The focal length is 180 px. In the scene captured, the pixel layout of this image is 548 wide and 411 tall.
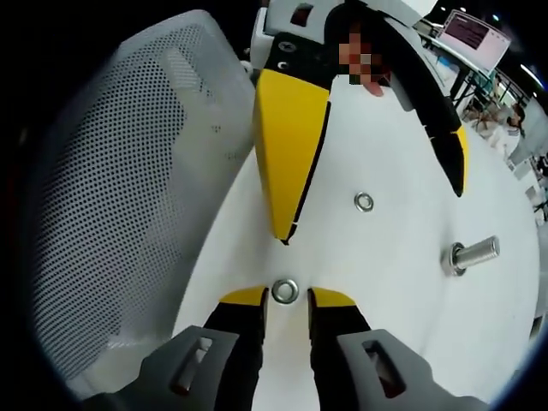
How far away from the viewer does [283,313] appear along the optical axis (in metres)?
0.113

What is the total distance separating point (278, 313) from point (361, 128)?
209 mm

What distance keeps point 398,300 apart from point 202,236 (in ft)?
0.571

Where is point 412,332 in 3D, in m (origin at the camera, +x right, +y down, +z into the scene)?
(0.113, 0.106, 0.097)

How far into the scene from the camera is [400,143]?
0.180 m

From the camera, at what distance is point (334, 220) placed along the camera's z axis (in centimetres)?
14.1

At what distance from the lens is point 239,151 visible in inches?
6.87

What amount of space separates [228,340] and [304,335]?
0.236ft

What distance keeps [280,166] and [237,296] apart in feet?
0.255

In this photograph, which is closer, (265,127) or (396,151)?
(265,127)

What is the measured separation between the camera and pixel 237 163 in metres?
0.174

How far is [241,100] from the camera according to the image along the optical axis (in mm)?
160

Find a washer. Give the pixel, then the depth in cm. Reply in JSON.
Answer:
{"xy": [284, 292], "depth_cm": 11.9}

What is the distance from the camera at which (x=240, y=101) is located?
0.517 feet

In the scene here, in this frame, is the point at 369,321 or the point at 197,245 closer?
the point at 369,321

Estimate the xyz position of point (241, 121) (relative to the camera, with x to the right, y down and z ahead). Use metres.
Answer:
(-0.040, -0.092, 0.169)

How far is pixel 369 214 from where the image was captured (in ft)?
0.467

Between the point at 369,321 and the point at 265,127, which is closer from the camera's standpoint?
the point at 265,127
